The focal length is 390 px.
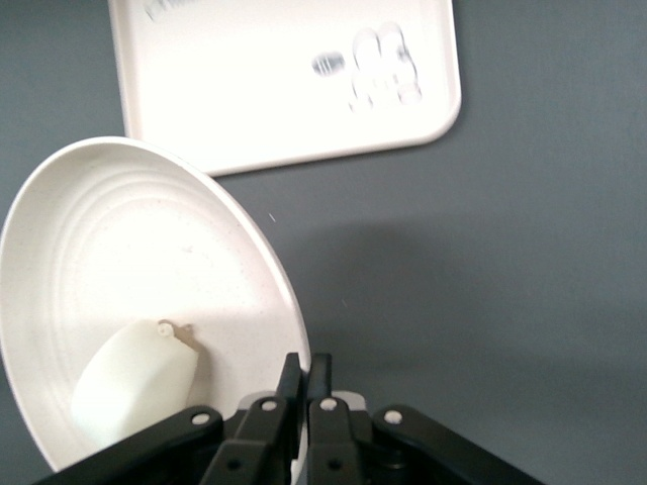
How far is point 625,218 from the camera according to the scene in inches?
11.39

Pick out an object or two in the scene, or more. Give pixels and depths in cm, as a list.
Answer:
- tray (252, 92): 35.1 cm
- bun (132, 388): 18.4 cm
- plate (122, 253): 19.8 cm

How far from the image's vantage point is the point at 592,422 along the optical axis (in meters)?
0.304

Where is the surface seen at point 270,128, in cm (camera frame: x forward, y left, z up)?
(34.9, 5.0, 10.3)

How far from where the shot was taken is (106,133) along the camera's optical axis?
395 millimetres

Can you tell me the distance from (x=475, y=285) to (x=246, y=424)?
25.4 cm

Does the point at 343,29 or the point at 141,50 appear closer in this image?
the point at 343,29

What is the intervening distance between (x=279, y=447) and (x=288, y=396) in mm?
20

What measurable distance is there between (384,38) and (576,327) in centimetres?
27.8

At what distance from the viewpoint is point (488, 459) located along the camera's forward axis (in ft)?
0.308

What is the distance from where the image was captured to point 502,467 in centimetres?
9.1

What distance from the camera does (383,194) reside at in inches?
13.07

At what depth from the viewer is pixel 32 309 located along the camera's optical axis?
20.4 cm

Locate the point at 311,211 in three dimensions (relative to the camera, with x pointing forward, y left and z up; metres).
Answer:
(0.348, 0.013, 0.029)

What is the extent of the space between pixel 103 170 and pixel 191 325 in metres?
0.086

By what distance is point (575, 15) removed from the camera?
11.37 inches

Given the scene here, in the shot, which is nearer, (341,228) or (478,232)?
(478,232)

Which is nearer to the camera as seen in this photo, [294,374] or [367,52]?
[294,374]
